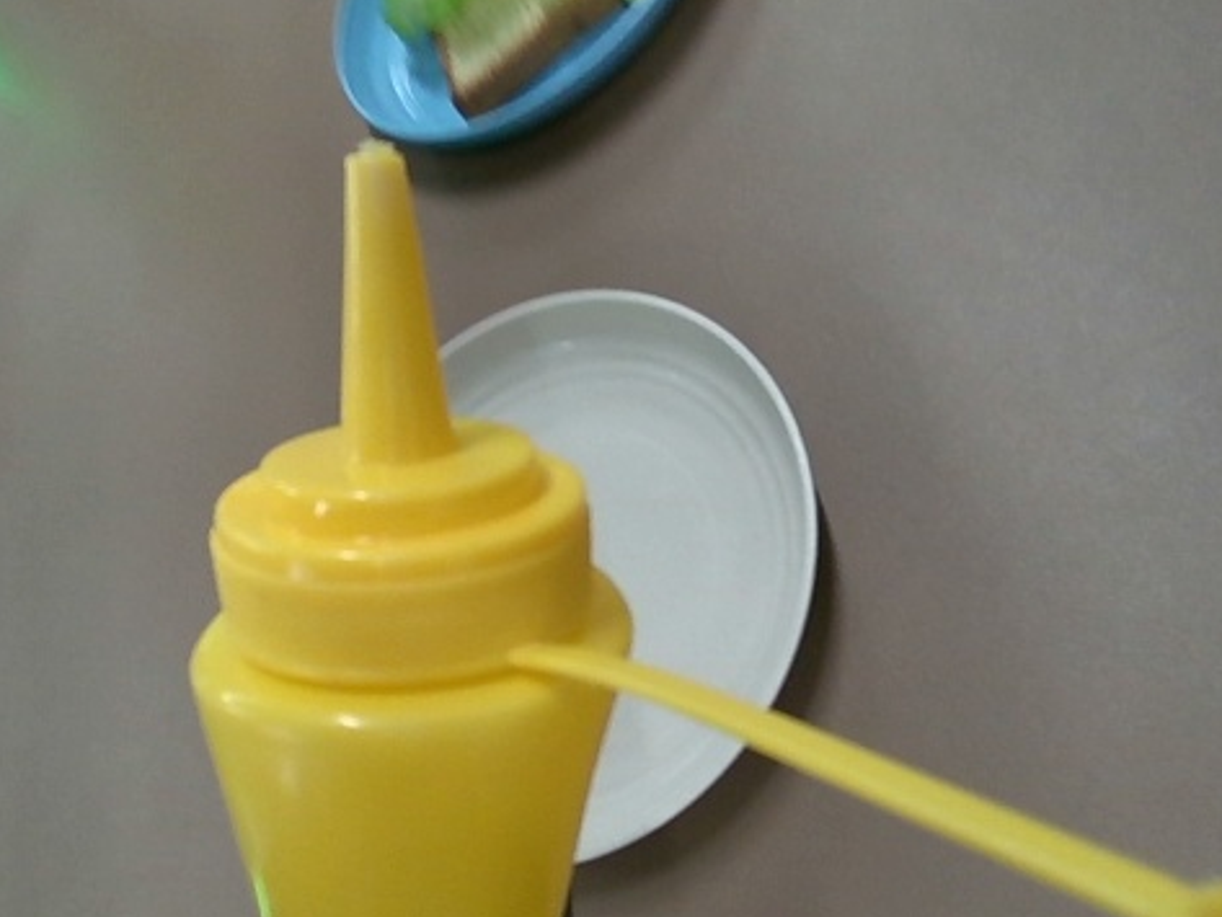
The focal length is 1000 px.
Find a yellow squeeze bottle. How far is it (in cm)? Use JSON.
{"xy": [406, 773], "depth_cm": 8.5}
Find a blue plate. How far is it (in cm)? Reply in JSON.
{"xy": [393, 81], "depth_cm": 47.4}
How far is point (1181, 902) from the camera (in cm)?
7.1
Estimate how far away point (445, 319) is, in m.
0.427
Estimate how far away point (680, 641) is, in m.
0.321
